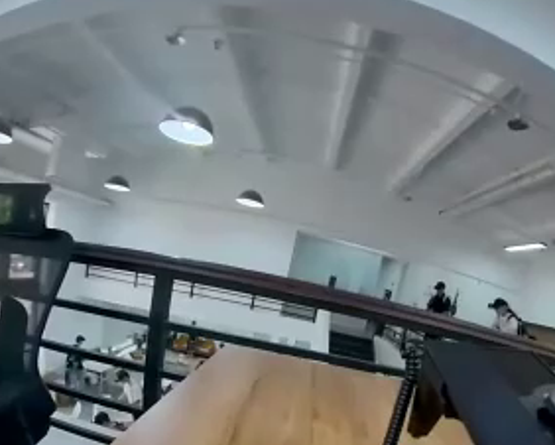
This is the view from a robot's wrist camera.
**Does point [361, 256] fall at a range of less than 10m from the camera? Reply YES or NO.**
YES

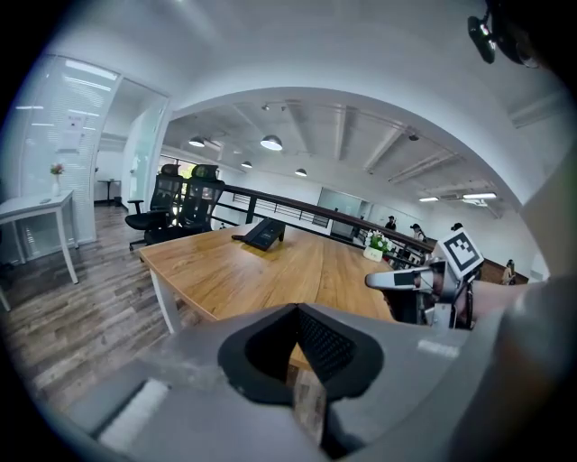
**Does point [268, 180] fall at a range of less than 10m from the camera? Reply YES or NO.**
YES

